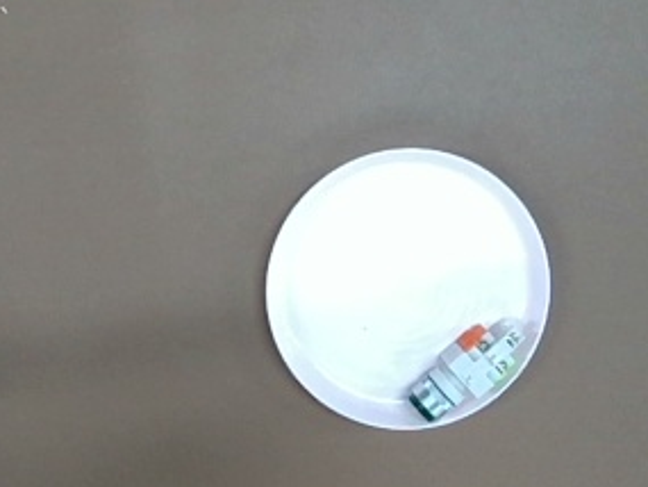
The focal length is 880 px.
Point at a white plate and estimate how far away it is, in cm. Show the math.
Pixel: (408, 246)
Endpoints: (267, 289), (549, 289)
Size in pixels = 549 - 267 = 282 px
Real size ~ 18.3 cm
Distance = focal length * real size / size in pixels = 880 * 18.3 / 282 = 57.1 cm
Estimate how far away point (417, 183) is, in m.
0.57
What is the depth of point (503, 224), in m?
0.57
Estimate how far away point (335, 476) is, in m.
0.61
